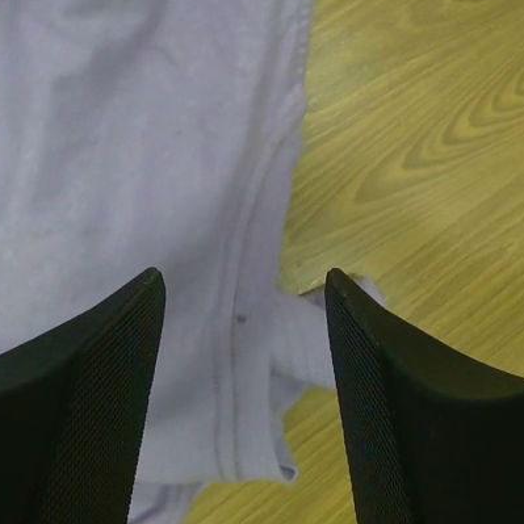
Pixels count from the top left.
forward reach from fingertips to the cloth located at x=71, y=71 (inches) = 4
the cloth horizontal side vs hand = left
